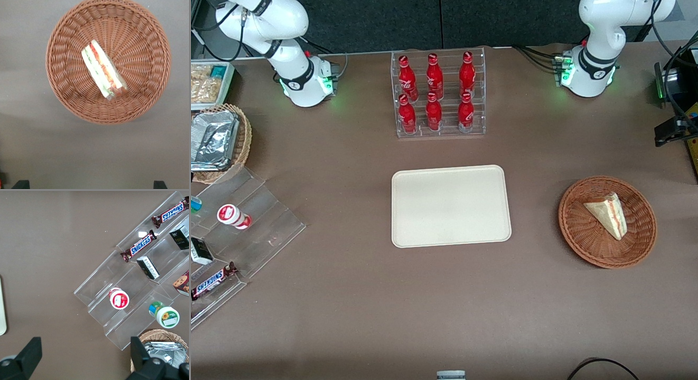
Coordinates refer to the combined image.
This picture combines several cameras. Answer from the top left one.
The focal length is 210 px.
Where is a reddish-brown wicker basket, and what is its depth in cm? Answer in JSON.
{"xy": [64, 93], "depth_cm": 53.3}
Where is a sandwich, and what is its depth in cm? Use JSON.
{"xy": [103, 69], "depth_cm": 45.7}
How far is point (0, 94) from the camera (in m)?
0.577
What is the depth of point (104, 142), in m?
0.619
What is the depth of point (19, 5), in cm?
50.3
